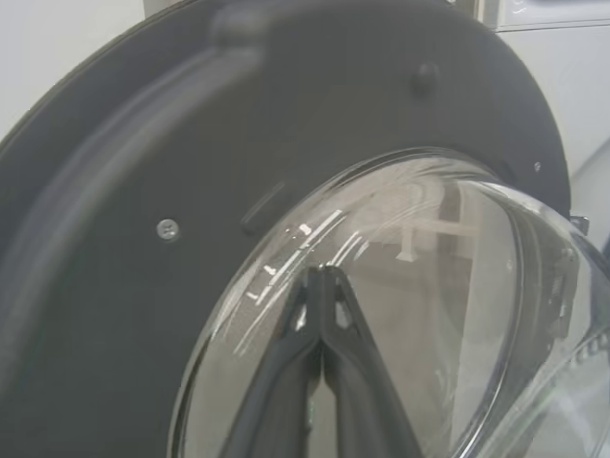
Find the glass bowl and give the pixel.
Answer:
(426, 312)

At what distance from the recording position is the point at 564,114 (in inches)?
12.91

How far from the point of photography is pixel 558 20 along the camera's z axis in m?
0.306

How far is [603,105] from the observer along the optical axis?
31.2 cm

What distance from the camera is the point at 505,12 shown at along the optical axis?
1.069 ft
